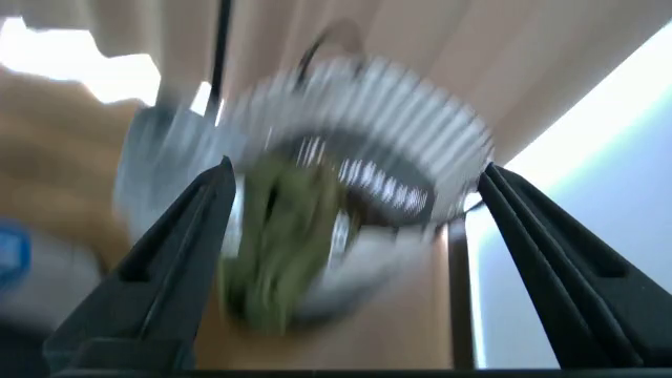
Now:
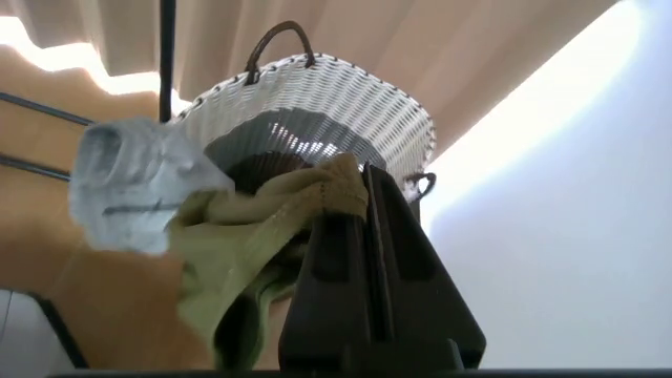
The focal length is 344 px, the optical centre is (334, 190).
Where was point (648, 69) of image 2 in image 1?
out of view
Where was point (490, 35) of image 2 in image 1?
[549, 48]
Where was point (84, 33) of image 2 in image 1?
[144, 43]
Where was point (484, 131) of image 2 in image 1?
[539, 150]
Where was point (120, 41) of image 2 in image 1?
[176, 51]
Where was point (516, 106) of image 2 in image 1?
[577, 123]
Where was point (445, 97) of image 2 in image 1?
[497, 114]
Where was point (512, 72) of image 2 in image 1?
[573, 87]
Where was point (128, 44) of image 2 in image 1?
[183, 54]
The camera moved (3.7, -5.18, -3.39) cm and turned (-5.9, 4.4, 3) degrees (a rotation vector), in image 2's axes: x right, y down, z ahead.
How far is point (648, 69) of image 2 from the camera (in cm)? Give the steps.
Match in image 1: out of view, so can't triangulate
Depth by eye ≈ 54.4 cm
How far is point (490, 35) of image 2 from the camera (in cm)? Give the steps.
Match in image 1: (549, 48)
Lens distortion: small
Without the rotation = (549, 48) rotated by (5.9, -4.4, -3) degrees = (515, 1)
Parallax in y = 1 - 35 = -34 px
Pixels from centre = 1 - 190 = -189 px
Depth = (focal length * move down - pixels from centre * move ahead) / parallax = (344 * (-5.18) - (-189) * (-3.39)) / (-34) = (-1781.92 - 640.71) / (-34) = -2422.63 / (-34) = 71.3 cm
